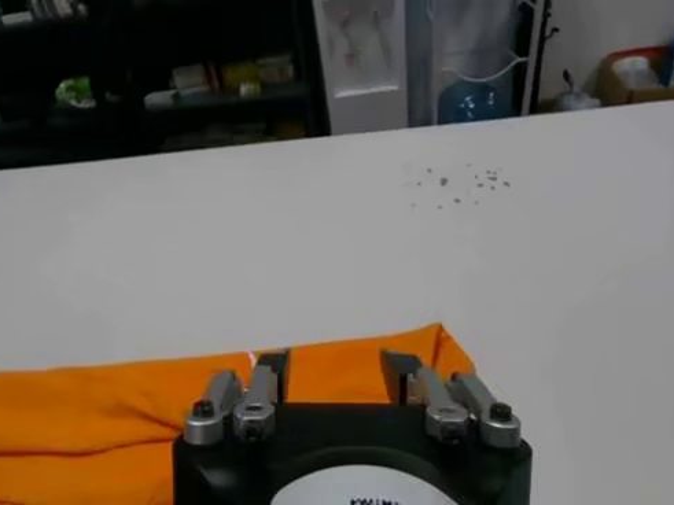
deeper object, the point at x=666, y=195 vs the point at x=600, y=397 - The point at x=666, y=195
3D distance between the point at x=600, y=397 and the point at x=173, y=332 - 13.6 in
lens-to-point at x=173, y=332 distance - 16.1 in
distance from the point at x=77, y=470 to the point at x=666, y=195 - 23.0 in
